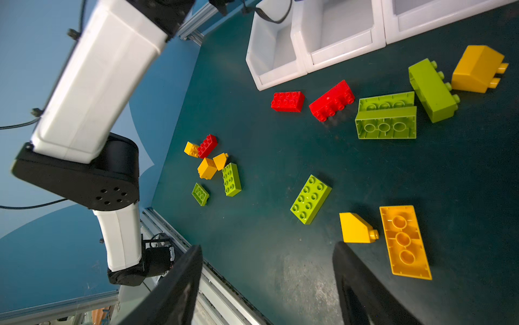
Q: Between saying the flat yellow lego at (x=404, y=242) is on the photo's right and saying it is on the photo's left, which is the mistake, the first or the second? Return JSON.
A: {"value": "the second"}
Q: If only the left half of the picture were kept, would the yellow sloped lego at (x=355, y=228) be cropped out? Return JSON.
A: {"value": "yes"}
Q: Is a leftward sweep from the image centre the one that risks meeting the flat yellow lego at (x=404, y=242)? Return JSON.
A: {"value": "no"}
